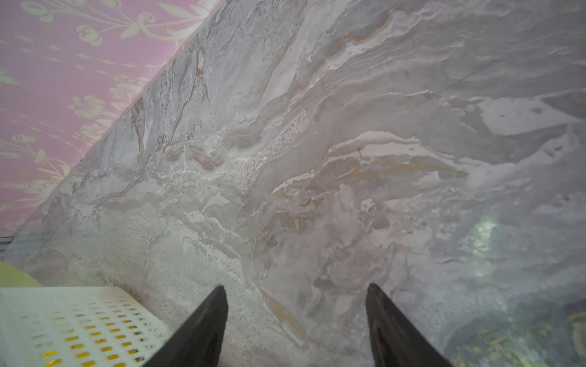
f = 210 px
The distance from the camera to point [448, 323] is 11 cm.
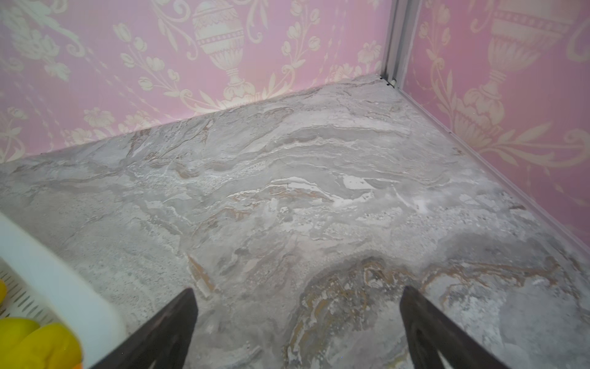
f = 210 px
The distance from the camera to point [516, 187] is 27 cm.
